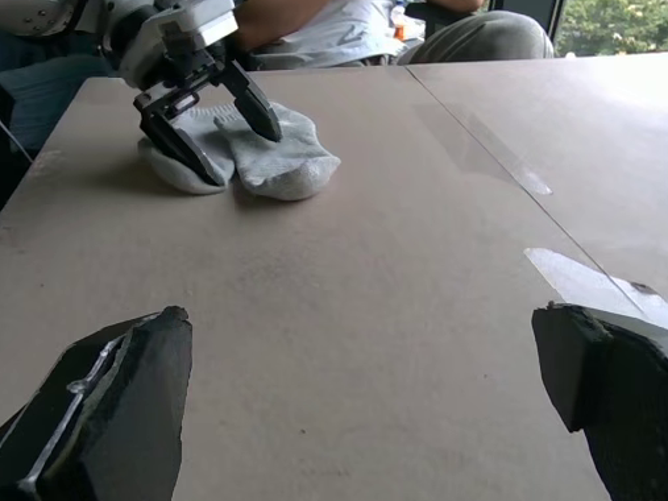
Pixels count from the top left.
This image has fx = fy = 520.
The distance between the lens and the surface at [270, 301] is 284mm.
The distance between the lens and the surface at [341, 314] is 274mm.
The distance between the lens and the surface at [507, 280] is 295mm.
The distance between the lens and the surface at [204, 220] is 354mm.
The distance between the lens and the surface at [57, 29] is 377mm.
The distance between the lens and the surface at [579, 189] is 381mm.
